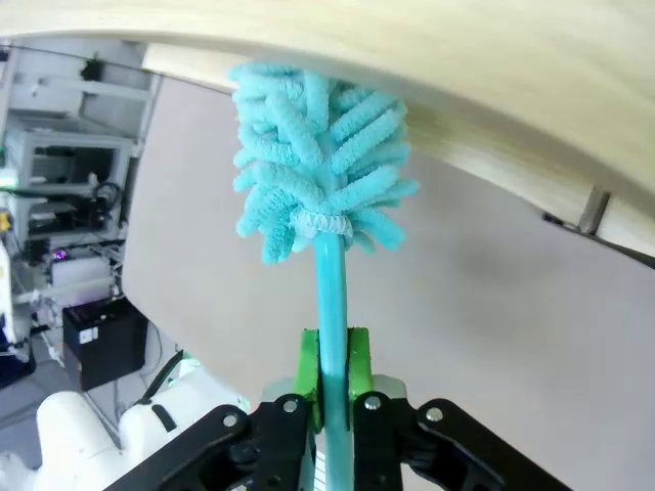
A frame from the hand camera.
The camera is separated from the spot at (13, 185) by 1.299 m.
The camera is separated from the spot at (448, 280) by 0.372 m.
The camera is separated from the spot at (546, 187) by 0.183 m.
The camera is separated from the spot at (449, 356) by 0.381 m.
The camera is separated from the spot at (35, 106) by 1.890 m.
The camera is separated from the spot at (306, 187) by 0.114 m.
